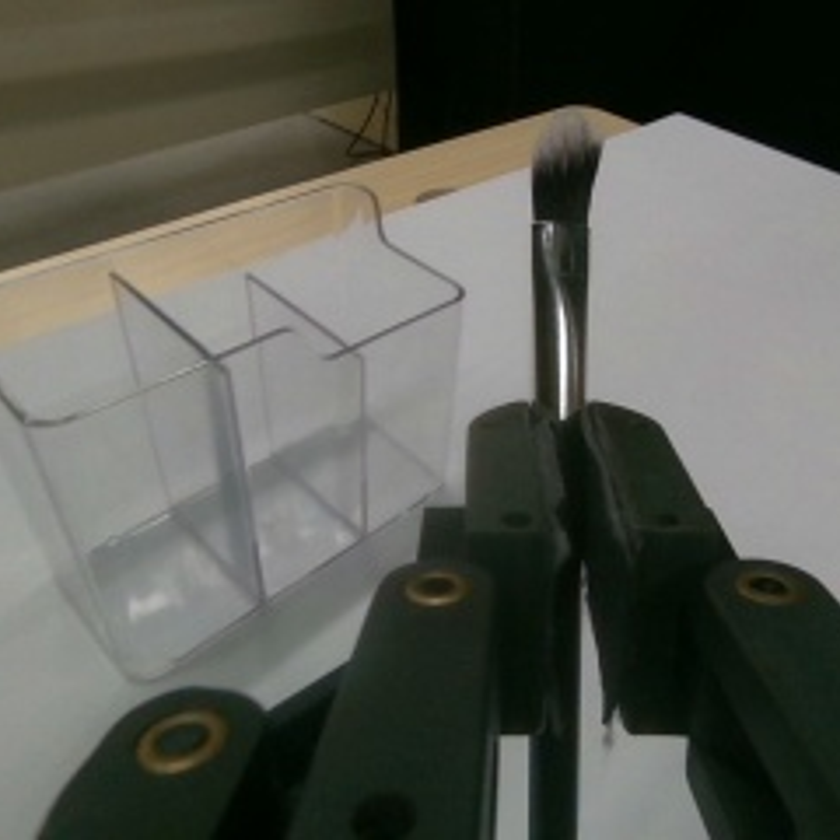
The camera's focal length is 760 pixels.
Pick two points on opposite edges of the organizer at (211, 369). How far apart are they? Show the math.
Actual size ~ 11.0 cm
Edges: (168, 235), (317, 564)
Apparent size = sqrt((317 - 168)**2 + (564 - 235)**2) = 361 px
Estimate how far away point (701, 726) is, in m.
0.076
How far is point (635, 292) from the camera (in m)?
0.415
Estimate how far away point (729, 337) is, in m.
0.389
